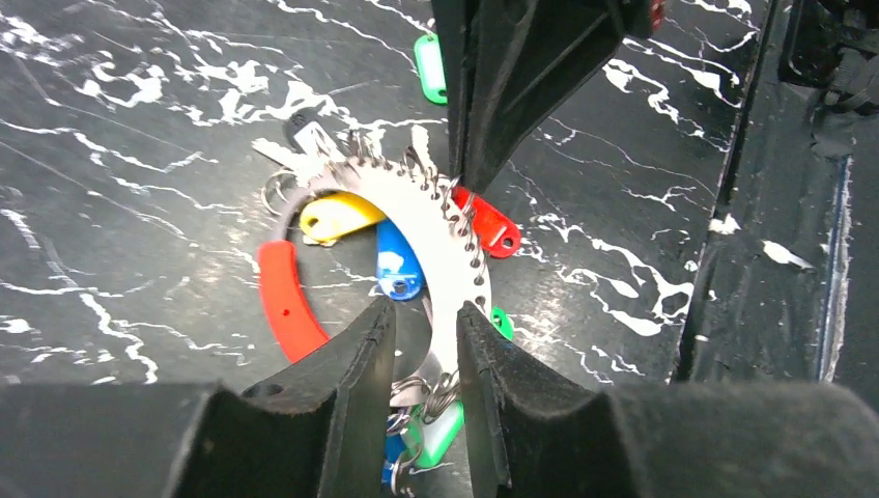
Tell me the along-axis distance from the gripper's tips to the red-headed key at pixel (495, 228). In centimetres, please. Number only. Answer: 7.1
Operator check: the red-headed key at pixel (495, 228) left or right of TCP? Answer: right
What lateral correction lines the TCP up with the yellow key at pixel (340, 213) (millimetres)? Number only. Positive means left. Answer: +43
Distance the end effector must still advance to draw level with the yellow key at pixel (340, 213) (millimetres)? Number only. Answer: 75
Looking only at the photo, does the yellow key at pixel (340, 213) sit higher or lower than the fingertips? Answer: higher
